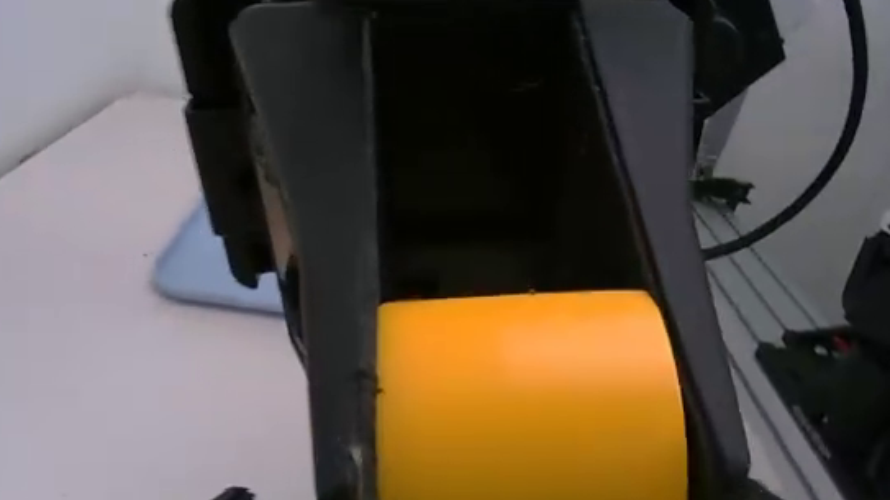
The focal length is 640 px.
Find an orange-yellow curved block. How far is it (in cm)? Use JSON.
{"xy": [530, 412], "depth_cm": 6.4}
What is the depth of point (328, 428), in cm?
6.2
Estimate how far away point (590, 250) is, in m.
0.100
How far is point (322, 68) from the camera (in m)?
0.091
